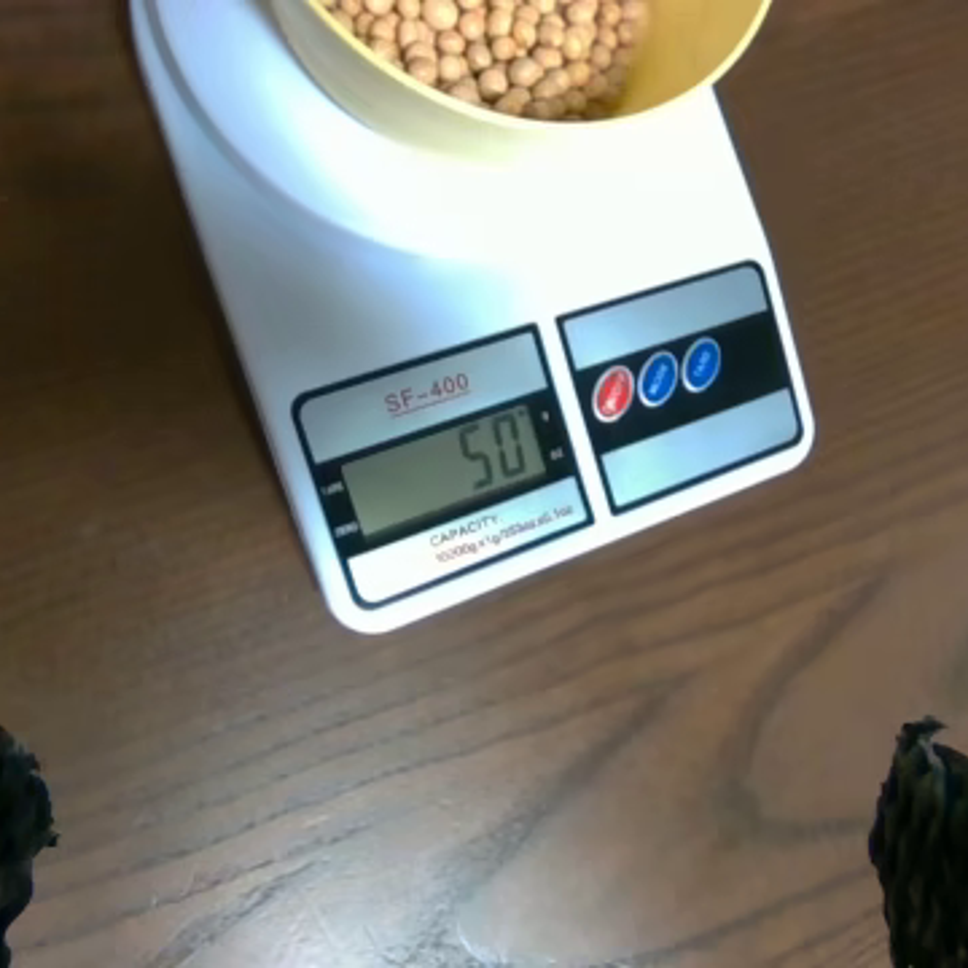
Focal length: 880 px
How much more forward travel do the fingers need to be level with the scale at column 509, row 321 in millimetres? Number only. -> 150
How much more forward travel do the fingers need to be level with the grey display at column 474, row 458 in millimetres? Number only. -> 132
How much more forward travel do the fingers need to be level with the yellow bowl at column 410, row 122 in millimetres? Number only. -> 122
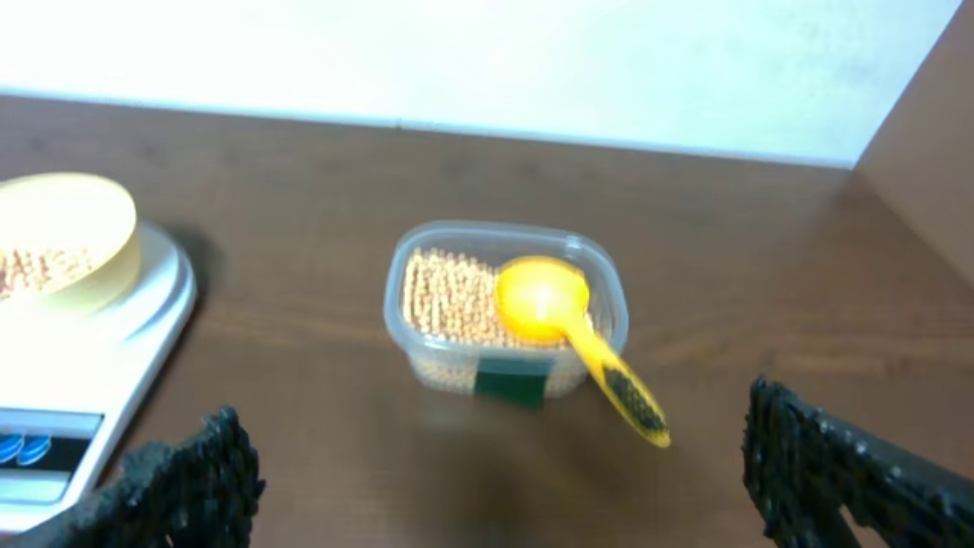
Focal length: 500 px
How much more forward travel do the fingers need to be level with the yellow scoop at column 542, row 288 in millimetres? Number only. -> 228
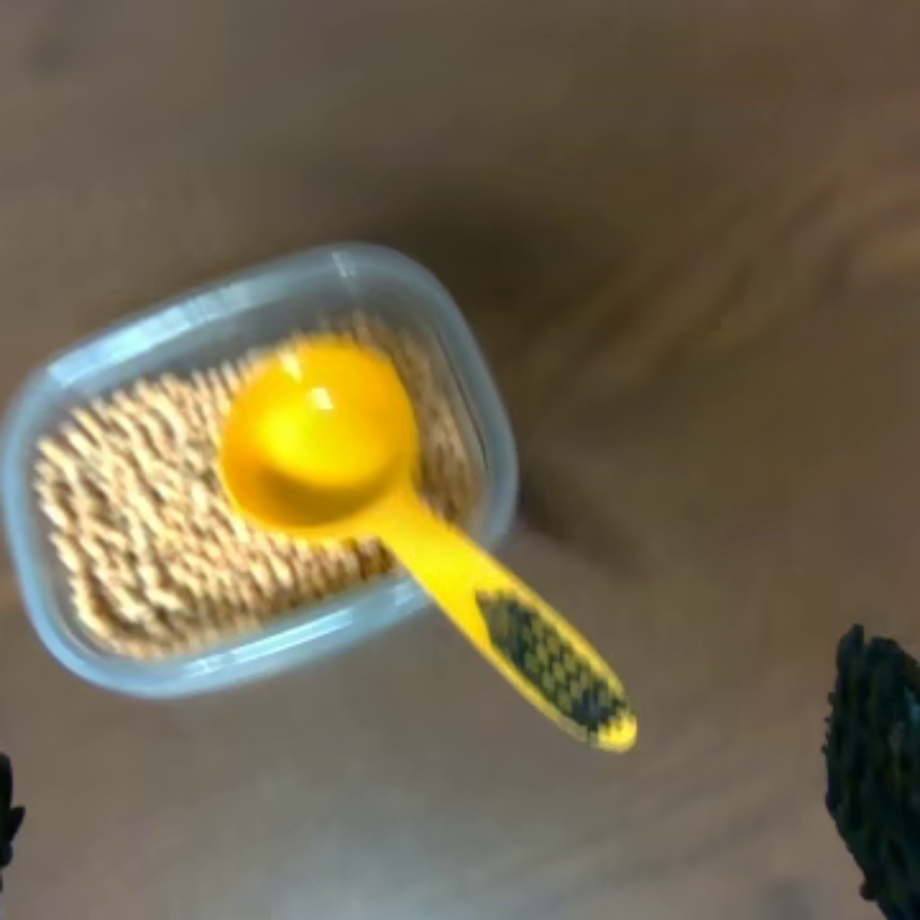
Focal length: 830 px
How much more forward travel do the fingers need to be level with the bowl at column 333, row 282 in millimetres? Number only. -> 198
